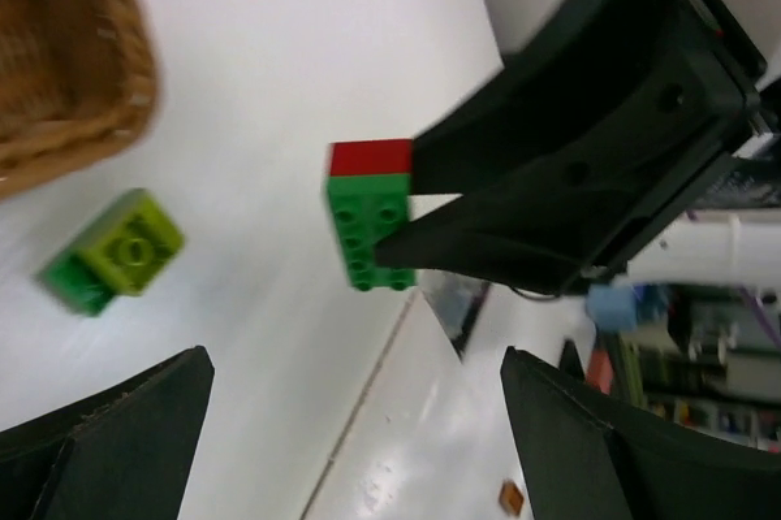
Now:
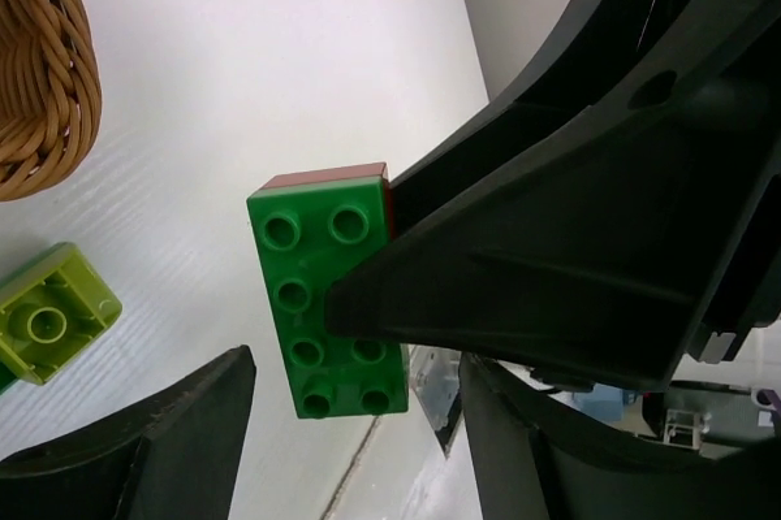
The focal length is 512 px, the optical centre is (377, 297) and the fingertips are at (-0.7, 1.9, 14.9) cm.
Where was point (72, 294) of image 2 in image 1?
[151, 228]
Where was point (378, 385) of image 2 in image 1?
[401, 279]
